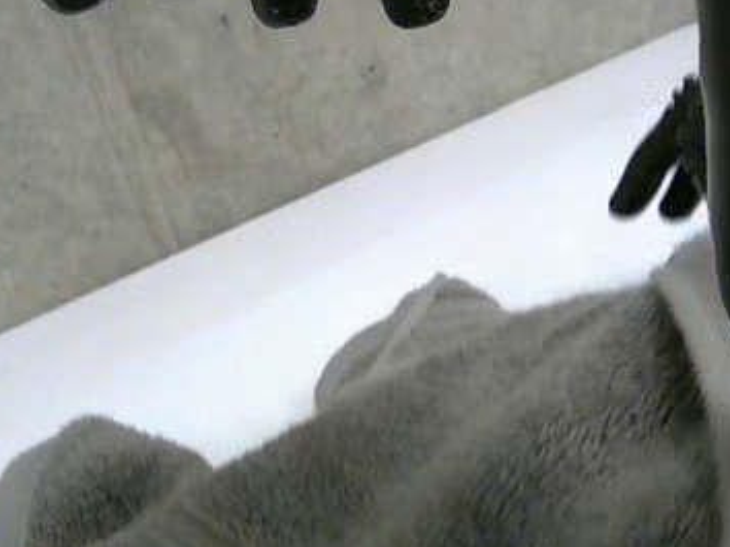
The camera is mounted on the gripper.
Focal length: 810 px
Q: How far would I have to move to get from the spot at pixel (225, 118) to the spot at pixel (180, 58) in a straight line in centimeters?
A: That's roughly 5.6 centimetres.
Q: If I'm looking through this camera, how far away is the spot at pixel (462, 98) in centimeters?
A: Close to 73.9 centimetres.
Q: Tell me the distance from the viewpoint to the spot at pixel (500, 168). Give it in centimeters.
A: 60.1 centimetres.
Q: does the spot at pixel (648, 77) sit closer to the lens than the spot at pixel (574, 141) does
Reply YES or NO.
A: NO
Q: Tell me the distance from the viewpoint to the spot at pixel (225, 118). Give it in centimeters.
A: 62.7 centimetres or so.
